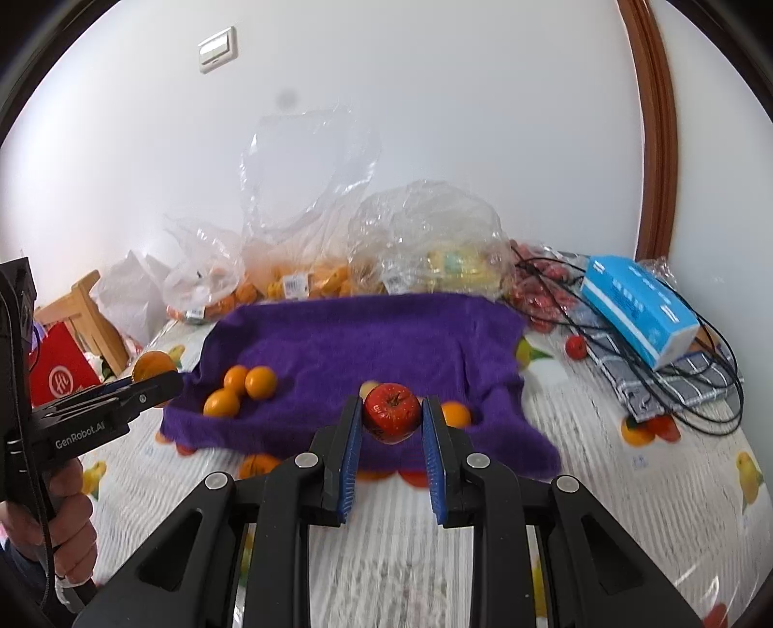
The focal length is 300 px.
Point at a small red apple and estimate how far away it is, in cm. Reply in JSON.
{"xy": [393, 408], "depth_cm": 11.1}
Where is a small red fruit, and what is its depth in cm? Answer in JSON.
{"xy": [575, 347], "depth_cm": 27.9}
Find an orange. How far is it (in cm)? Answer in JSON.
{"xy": [261, 380], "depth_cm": 27.7}
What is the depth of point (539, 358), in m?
0.291
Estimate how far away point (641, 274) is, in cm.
26.8
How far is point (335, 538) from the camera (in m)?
0.171
